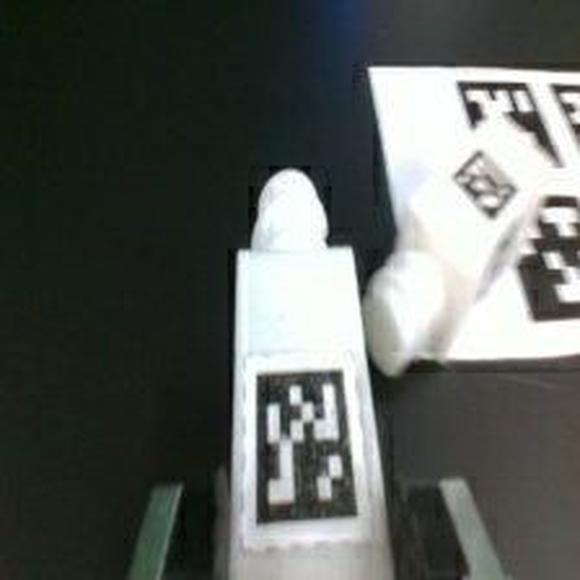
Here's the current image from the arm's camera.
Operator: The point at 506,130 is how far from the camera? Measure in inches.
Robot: Around 7.1 inches.
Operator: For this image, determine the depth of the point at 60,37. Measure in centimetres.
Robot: About 24.9 centimetres from the camera.
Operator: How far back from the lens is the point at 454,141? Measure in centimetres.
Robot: Depth: 22.6 centimetres.
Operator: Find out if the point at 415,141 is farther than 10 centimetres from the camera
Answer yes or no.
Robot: yes
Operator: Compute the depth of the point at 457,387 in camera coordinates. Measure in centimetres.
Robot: 16.5 centimetres, roughly.
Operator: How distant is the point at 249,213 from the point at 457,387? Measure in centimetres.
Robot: Best guess: 10.2 centimetres.
